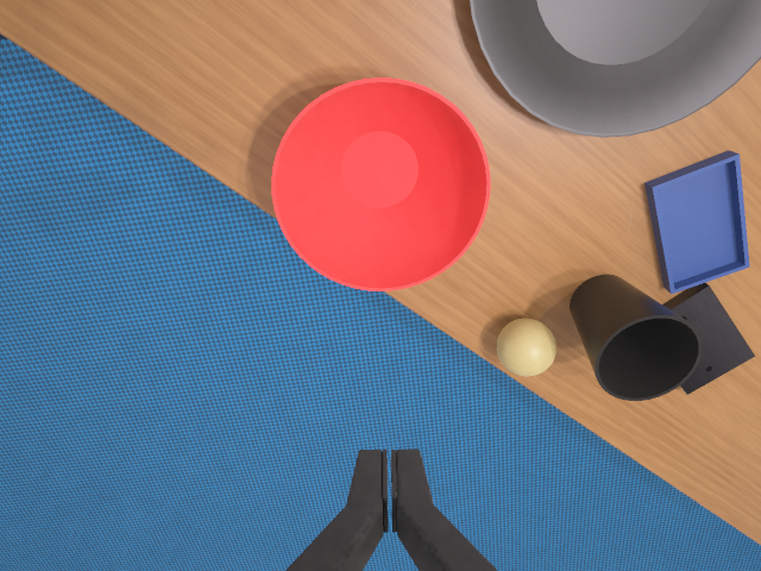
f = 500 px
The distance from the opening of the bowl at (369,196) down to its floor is 70 millimetres.
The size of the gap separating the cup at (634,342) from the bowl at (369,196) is 136 millimetres.
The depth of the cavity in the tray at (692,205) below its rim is 10 millimetres.
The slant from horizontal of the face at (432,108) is 61°.
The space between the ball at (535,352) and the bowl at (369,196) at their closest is 117 millimetres.
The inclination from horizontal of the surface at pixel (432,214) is 49°.
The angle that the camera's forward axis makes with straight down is 28°.
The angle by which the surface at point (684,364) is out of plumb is 8°.
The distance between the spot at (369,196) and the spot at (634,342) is 289 millimetres.
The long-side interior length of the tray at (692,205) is 108 millimetres.
